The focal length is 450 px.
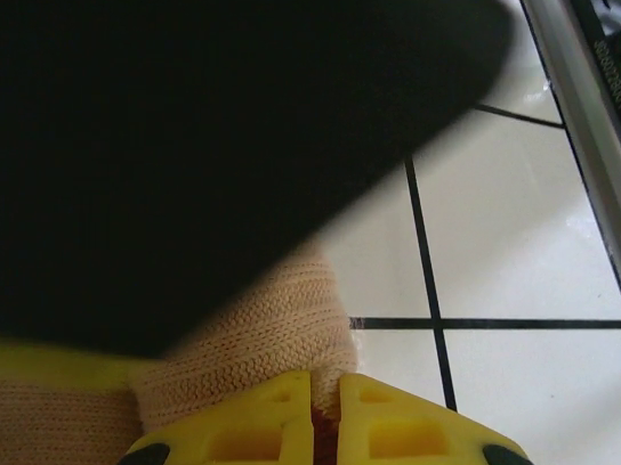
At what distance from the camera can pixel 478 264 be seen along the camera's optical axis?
17.0 cm

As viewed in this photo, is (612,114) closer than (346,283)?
No

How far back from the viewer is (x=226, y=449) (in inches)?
2.81

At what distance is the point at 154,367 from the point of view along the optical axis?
0.302ft

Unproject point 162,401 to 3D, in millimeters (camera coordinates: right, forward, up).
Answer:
(-30, 91, -35)

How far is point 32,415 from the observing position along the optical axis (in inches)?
3.90

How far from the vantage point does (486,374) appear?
152 mm

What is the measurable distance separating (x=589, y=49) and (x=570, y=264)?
6.26 inches

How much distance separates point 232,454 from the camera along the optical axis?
0.236 ft

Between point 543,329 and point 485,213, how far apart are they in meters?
0.049

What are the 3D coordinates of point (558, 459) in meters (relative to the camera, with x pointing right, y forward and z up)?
(0.083, 0.150, -0.076)

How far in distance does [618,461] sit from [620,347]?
0.146 ft

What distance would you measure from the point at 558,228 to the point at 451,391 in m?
0.097

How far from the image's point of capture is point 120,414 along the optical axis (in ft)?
0.340

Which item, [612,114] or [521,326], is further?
[612,114]

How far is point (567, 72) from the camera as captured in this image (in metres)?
0.249

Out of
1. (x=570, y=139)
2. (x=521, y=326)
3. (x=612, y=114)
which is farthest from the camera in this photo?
(x=612, y=114)

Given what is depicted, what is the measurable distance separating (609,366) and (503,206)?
2.90 inches

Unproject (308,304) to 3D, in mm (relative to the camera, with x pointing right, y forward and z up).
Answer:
(0, 99, -16)

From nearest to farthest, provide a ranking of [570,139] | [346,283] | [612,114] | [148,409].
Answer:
[148,409], [346,283], [570,139], [612,114]

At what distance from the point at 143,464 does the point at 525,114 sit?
8.75 inches

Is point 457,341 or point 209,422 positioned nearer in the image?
point 209,422

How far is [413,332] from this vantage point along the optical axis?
0.148 m
